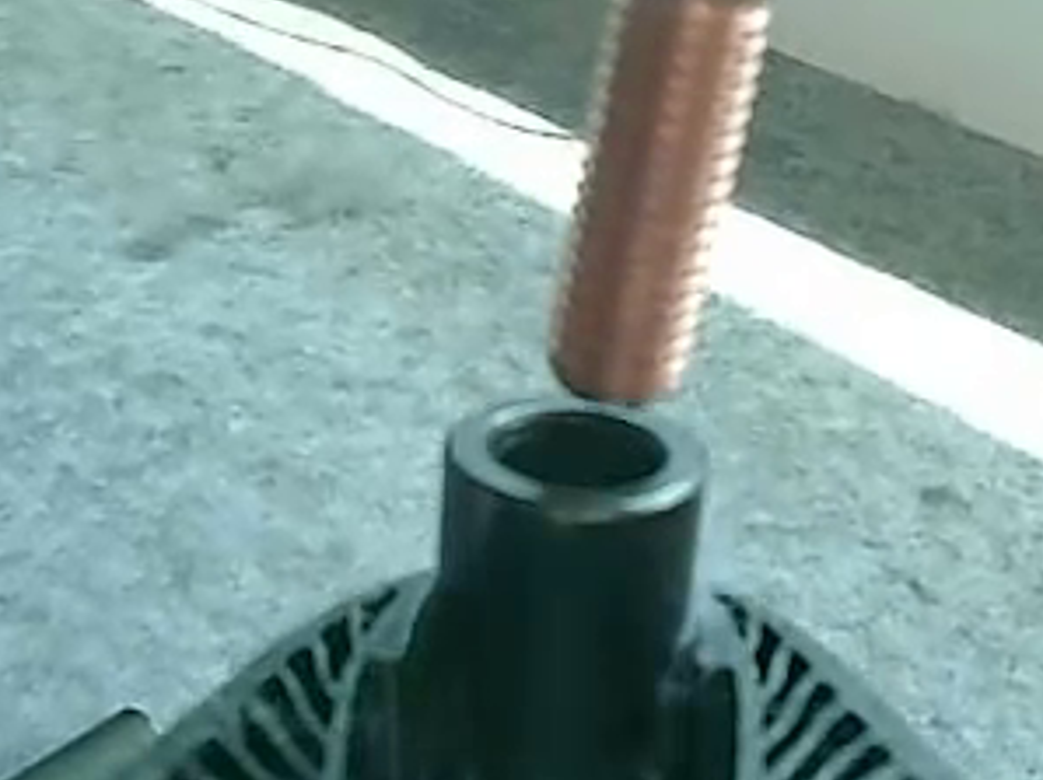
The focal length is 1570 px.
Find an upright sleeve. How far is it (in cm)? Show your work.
Position in the image: (568, 669)
Opposite edges: (403, 648), (681, 681)
Span in the image = sqrt((681 - 403)^2 + (681 - 648)^2) = 280 px
True span: about 1.9 cm
Depth = focal length * true span / span in the image = 1570 * 1.9 / 280 = 10.7 cm
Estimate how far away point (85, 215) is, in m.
0.383
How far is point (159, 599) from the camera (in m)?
0.285
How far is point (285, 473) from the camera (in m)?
0.318
